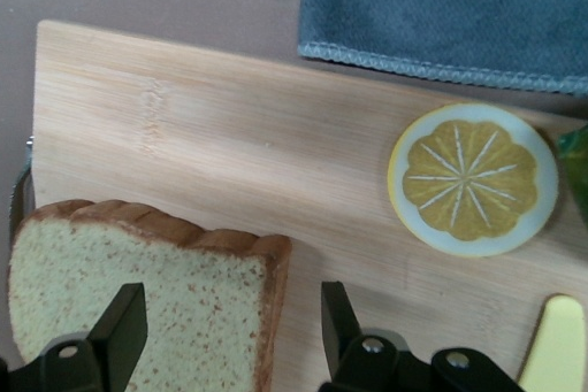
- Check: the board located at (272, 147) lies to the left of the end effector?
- No.
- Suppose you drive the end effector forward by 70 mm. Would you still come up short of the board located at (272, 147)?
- No.
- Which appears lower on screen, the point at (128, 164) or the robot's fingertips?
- The robot's fingertips.
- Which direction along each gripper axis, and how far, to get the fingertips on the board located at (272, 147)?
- Right 15 mm, up 52 mm, forward 32 mm.
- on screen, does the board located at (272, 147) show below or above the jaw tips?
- Above.
